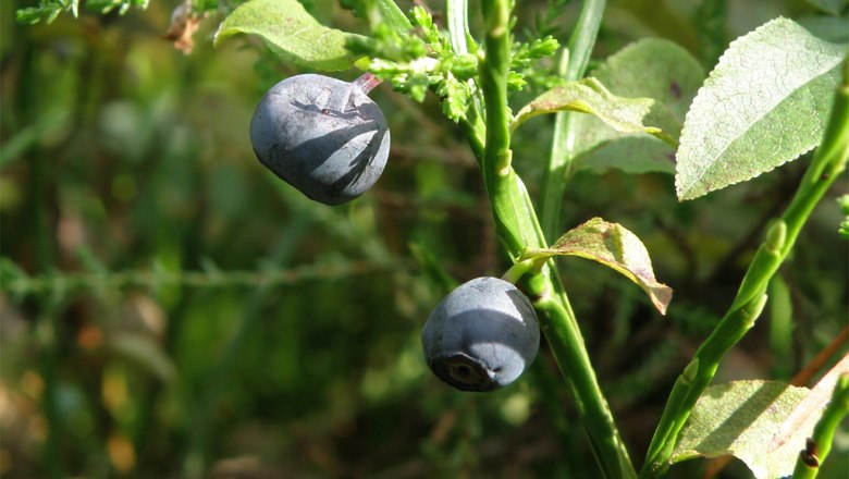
Please tell me the depth of the green leaf located at column 758, row 108 as seen from the camera.
Options: 3.8in | 6.4in | 10.9in | 18.6in
-> 3.8in
Quick check: width of the green leaf located at column 758, row 108?
-> 0.3in
Using depth, how far is the blueberry located at column 321, row 136 from the green leaf located at column 758, row 108?
Options: 0.6in | 1.1in | 1.9in
-> 1.1in
